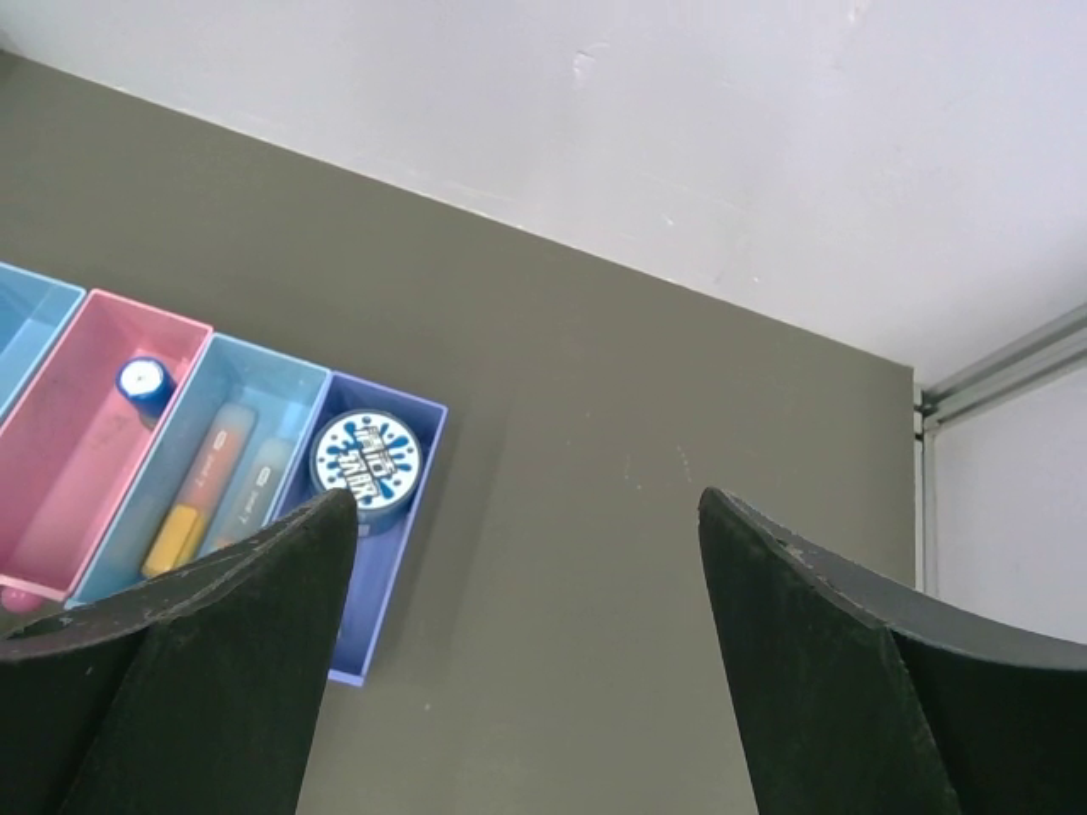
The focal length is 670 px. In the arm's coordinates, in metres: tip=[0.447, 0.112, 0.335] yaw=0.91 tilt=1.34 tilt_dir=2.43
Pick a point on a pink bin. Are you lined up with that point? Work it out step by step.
Pink bin: at (73, 440)
Where the gripper would land if lowered vertically: (420, 656)
Error right in the picture ≈ -0.229 m
Error up in the picture ≈ 0.118 m
Picture right, in the arm's axes = (cos(yaw), sin(yaw)) = (cos(0.91), sin(0.91)) = (0.614, 0.790)
Picture up, in the arm's axes = (-sin(yaw), cos(yaw)) = (-0.790, 0.614)
Move = error right × picture right + error up × picture up = -0.229 × (0.614, 0.790) + 0.118 × (-0.790, 0.614) = (-0.234, -0.108) m
Goal = tip + move = (0.447, 0.112) + (-0.234, -0.108) = (0.213, 0.004) m
Distance to move = √((-0.234)² + (-0.108)²) = 0.258 m
Lined up (within 0.02 m)? 0.258 ≥ 0.02, so no
